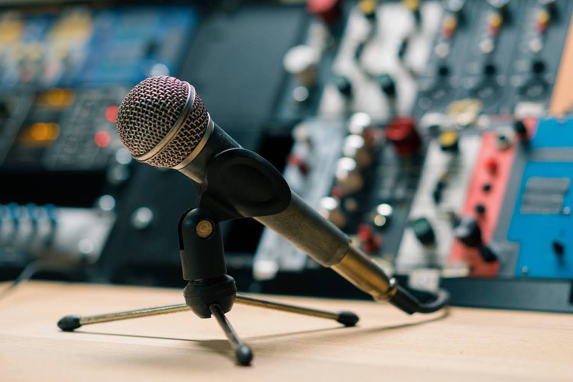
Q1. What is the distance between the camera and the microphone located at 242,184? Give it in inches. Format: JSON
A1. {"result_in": 23.9}

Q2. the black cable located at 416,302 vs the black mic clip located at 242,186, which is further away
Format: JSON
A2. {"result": "black cable"}

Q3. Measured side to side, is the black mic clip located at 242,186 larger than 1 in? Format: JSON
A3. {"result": true}

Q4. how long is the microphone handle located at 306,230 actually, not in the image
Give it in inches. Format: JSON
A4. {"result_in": 5.7}

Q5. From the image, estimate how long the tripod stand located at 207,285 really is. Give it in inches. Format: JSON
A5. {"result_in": 6.7}

